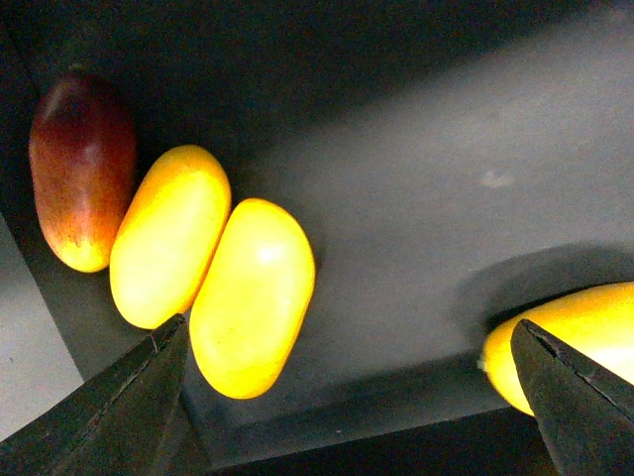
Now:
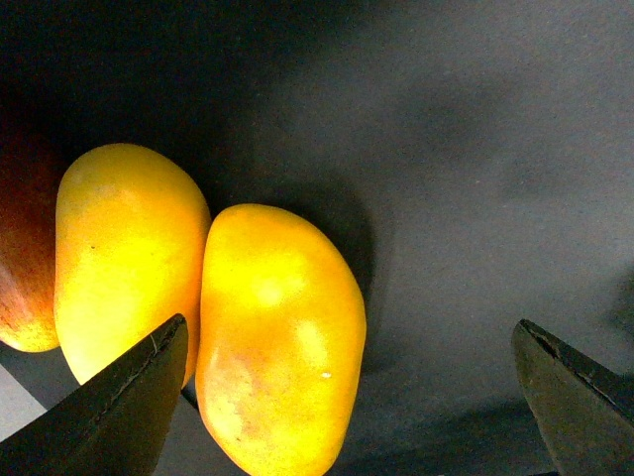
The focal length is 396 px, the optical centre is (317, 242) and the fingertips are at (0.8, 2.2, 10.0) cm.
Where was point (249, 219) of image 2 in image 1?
[262, 207]
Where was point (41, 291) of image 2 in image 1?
[105, 225]
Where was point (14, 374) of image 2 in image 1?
[39, 281]
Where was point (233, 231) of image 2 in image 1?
[250, 212]
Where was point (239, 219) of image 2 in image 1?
[256, 206]
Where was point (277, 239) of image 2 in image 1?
[275, 224]
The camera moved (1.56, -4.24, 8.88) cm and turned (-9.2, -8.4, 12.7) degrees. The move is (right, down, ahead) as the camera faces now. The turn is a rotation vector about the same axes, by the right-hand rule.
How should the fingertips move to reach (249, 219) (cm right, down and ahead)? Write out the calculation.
Same point in image 1: (262, 207)
Lens distortion: small
With the camera's turn undone = (262, 207) rotated by (9.2, 8.4, -12.7) degrees = (306, 149)
Disparity in y = 149 - 219 = -70 px
Pixels from centre = 149 - 242 = -93 px
Depth = (focal length * move down - pixels from centre * move ahead) / disparity = (396 * (-4.24) - (-93) * 8.88) / (-70) = (-1679.04 - (-825.84)) / (-70) = -853.2 / (-70) = 12.2 cm
Right of the camera = (x - centre x) * depth / focal length = (249 - 317) * 12.2 / 396 = -2.1 cm
Down from the camera = (y - centre y) * depth / focal length = (219 - 242) * 12.2 / 396 = -0.7 cm
From the fingertips = (right, down, depth) - fingertips = (-2.1, -0.7, 12.2) - (0.8, 2.2, 10.0) = (-2.9, -2.9, 2.2) cm
If I closed now, would that point be between the fingertips? no
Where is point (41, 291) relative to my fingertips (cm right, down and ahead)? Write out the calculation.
Same point in image 1: (105, 225)
Lens distortion: small
With the camera's turn undone = (105, 225) rotated by (9.2, 8.4, -12.7) degrees = (167, 203)
Disparity in x = 167 - 41 = 126 px
Pixels from centre = 167 - 317 = -150 px
Depth = (focal length * move right - pixels from centre * move ahead) / disparity = (396 * 1.56 - (-150) * 8.88) / 126 = (617.76 - (-1332)) / 126 = 1949.76 / 126 = 15.5 cm
Right of the camera ≈ -11.0 cm
Down from the camera ≈ 1.9 cm
From the fingertips = (right, down, depth) - fingertips = (-11.0, 1.9, 15.5) - (0.8, 2.2, 10.0) = (-11.8, -0.3, 5.5) cm
If I closed now, would that point be between the fingertips? no
